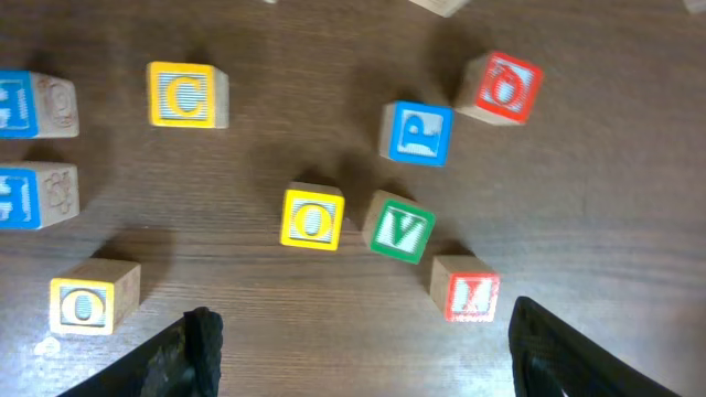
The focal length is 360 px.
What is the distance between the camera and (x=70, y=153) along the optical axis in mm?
200

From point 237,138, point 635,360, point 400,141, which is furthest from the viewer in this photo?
point 635,360

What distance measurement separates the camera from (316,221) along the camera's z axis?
0.624ft

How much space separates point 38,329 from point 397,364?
0.746ft

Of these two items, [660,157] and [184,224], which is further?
[660,157]

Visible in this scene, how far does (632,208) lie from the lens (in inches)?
9.52

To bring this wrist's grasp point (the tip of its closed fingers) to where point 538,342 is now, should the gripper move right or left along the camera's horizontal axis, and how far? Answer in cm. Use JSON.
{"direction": "right", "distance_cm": 4.0}

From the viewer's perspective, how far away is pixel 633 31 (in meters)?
0.220

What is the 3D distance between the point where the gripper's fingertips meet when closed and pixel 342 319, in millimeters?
147

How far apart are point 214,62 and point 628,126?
0.260 meters

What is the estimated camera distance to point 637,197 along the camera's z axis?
0.241m

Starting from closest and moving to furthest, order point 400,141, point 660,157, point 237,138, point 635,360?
point 400,141, point 237,138, point 660,157, point 635,360

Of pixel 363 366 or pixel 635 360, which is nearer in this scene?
pixel 363 366

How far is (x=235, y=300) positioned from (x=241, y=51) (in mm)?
150

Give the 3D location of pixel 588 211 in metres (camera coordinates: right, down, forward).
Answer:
(0.158, 0.008, 0.239)

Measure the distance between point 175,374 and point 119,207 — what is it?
0.173m

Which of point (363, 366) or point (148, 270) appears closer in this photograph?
point (148, 270)

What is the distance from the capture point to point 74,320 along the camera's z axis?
187mm

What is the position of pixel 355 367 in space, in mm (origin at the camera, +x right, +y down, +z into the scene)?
(2, 115, 243)

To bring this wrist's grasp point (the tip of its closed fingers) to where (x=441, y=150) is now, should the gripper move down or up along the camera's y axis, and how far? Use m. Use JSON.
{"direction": "up", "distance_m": 0.059}

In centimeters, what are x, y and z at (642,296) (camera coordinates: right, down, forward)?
(20.8, 7.0, 25.4)

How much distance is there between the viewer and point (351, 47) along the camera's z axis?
205mm

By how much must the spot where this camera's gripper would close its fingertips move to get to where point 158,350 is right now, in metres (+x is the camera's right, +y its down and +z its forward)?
(-0.037, -0.004, -0.025)

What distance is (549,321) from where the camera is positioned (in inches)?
3.06

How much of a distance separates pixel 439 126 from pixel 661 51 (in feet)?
0.538

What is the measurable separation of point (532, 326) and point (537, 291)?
191 mm

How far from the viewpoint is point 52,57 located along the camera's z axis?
191mm
